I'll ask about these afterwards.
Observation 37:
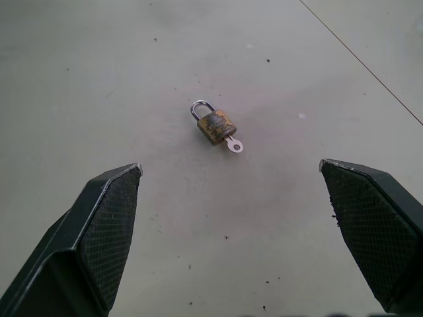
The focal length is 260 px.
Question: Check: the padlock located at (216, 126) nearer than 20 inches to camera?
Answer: Yes.

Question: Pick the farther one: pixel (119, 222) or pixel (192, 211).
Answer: Pixel (192, 211).

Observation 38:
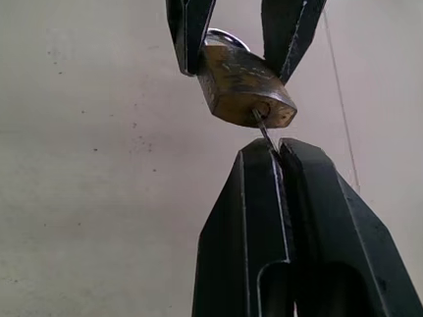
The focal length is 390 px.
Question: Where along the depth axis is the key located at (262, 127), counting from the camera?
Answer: Roughly 3.9 inches.

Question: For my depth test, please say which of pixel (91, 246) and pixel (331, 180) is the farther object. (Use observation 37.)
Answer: Pixel (331, 180).

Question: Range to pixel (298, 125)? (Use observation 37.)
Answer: Roughly 9.1 inches.

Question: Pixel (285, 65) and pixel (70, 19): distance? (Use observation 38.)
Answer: Roughly 4.9 inches.

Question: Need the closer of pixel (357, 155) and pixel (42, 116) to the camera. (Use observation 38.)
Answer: Pixel (42, 116).

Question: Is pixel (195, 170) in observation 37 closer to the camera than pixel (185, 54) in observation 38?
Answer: No.

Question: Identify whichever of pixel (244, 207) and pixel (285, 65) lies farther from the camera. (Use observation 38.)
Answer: Pixel (285, 65).

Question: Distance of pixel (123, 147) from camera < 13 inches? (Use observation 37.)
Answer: Yes.

